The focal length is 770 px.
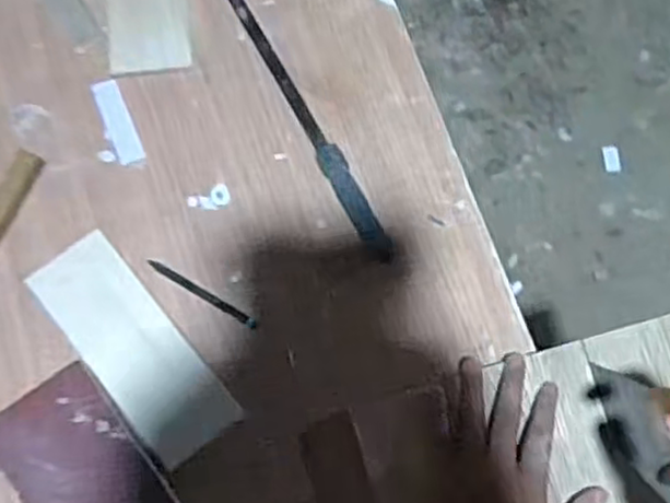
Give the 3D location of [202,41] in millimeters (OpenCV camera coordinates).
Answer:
(-114, -181, 682)

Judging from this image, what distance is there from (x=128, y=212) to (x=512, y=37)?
1.057 metres

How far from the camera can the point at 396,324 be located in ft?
2.030

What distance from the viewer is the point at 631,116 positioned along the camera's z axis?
143.6cm

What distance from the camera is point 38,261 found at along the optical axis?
0.632 m

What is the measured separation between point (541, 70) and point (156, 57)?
97.5 cm

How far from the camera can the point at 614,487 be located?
568 millimetres

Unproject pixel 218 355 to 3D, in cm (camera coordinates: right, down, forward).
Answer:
(-9.2, 8.3, 60.7)

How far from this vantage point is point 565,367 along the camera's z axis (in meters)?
0.597

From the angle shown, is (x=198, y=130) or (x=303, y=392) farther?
(x=198, y=130)

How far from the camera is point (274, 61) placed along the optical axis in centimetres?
68.0

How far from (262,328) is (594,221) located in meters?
0.952

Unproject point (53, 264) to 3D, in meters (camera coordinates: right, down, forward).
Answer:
(-0.223, 0.011, 0.617)

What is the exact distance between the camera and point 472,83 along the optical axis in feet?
4.818

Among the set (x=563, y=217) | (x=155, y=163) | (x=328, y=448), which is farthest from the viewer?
(x=563, y=217)

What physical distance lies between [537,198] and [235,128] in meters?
0.876

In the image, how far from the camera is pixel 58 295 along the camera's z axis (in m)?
0.607

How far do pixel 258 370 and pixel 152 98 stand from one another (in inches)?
9.84

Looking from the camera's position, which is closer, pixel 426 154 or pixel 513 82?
pixel 426 154

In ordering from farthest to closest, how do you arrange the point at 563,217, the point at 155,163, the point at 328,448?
the point at 563,217 > the point at 155,163 > the point at 328,448

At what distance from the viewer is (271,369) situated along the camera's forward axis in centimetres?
60.7

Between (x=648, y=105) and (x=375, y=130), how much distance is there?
97.4 cm

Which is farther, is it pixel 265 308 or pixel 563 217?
pixel 563 217
